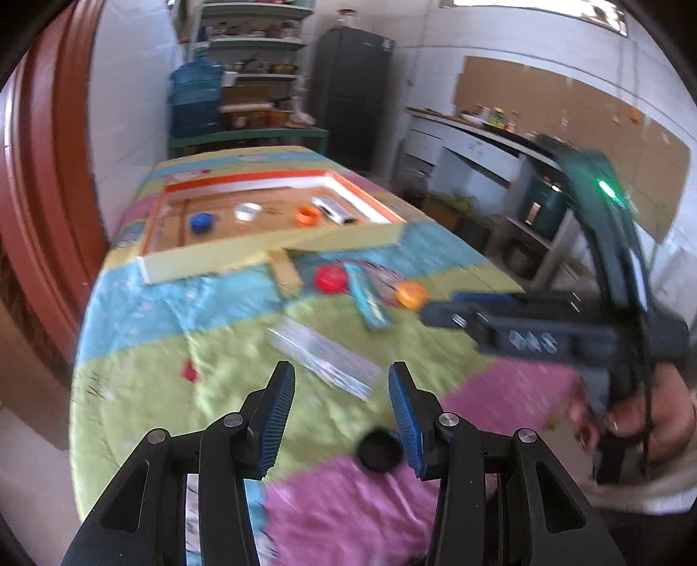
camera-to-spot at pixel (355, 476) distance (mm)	129
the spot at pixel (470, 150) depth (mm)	1141
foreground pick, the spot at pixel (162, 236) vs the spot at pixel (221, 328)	spot at pixel (221, 328)
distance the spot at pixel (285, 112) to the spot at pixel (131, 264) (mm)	1293
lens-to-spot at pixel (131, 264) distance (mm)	231
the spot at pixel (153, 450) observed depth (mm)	55
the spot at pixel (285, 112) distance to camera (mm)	1129
